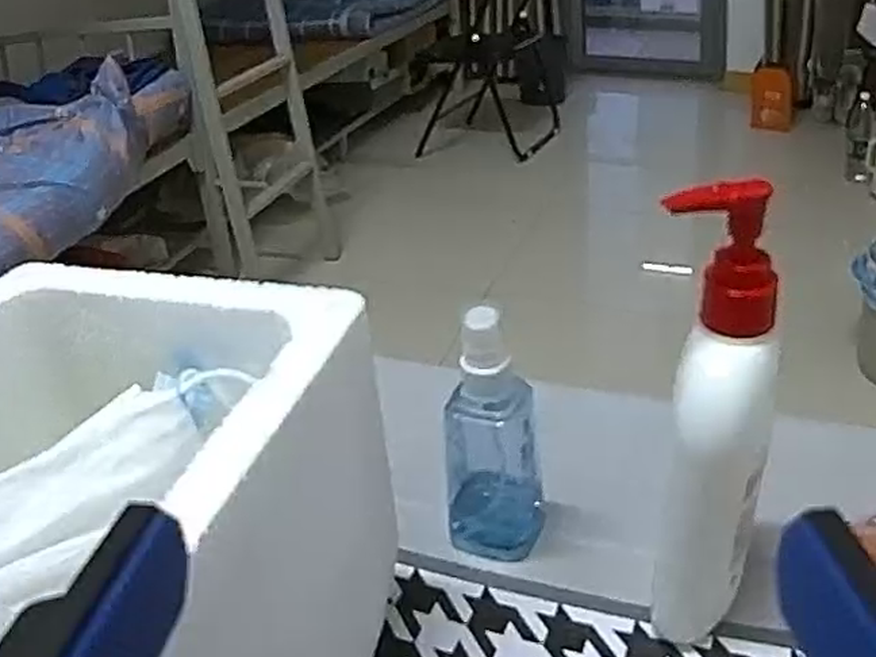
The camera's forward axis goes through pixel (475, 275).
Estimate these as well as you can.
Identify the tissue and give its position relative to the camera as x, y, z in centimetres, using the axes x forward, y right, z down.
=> (23.4, -14.4, 7.5)
